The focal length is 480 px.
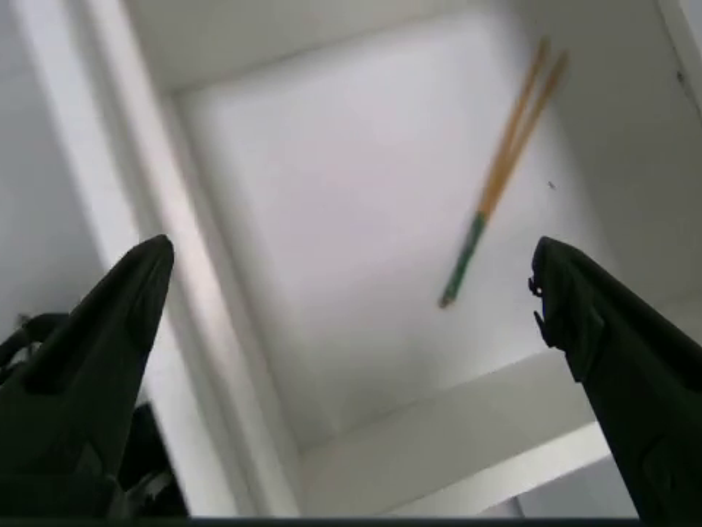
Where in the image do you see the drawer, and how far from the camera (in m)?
(151, 174), 0.210 m

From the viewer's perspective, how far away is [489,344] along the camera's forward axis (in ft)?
1.21

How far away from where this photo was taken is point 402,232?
369 mm

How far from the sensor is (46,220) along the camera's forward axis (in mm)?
672

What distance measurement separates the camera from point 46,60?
17.9 centimetres

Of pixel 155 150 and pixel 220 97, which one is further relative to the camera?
pixel 220 97

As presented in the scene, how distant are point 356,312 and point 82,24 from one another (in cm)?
24.9

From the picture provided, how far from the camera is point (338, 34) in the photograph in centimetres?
36.1

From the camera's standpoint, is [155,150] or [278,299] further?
[278,299]

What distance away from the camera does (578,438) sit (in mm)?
236

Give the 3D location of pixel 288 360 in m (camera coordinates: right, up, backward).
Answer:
(-0.048, -0.074, -0.353)

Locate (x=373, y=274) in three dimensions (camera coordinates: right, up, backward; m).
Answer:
(0.016, -0.009, -0.365)

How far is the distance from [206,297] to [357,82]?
0.23 meters

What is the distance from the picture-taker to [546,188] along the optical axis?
379 millimetres

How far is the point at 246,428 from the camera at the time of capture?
21.2cm

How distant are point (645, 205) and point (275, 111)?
301 mm

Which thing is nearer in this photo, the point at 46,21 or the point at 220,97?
the point at 46,21

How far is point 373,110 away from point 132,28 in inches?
7.52
